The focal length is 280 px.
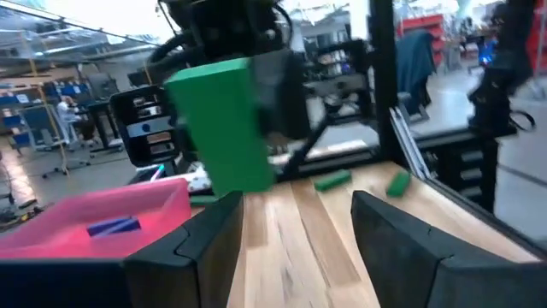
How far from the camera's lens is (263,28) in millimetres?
201

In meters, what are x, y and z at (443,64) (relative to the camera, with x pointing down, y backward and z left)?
(-1.361, -4.063, -2.482)

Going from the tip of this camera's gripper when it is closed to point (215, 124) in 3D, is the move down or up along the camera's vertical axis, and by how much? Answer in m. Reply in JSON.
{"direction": "up", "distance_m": 0.033}

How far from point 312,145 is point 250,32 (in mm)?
388

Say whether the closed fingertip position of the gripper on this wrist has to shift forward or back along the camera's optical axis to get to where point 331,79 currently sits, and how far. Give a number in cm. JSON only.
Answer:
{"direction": "forward", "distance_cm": 8.1}

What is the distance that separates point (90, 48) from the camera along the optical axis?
4.280m

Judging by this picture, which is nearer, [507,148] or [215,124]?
[215,124]

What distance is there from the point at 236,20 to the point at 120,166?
14.490 feet

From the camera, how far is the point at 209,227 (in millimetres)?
74

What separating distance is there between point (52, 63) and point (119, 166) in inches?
76.65

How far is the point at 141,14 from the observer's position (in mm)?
4261

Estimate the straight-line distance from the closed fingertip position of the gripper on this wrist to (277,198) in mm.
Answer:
422

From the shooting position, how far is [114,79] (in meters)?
4.505

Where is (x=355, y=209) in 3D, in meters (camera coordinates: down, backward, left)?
(0.019, -0.101, -0.029)

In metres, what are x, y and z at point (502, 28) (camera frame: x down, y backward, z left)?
(-0.255, -0.547, -0.454)

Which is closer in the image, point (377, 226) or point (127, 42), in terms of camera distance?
point (377, 226)

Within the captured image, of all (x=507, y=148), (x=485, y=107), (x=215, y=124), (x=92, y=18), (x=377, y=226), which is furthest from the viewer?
(x=92, y=18)

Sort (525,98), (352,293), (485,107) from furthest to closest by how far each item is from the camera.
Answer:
(525,98)
(485,107)
(352,293)

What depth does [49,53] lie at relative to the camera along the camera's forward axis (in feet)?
13.624

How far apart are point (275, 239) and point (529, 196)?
213.5cm

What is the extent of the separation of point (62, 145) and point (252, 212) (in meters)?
5.224

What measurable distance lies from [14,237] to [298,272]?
1.468 ft

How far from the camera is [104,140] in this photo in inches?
188.62

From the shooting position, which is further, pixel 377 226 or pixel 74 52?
pixel 74 52

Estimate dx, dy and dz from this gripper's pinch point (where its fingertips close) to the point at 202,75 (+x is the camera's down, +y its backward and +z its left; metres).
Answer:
(-0.051, -0.001, 0.039)

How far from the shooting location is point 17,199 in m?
3.328

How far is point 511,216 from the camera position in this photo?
5.303 feet
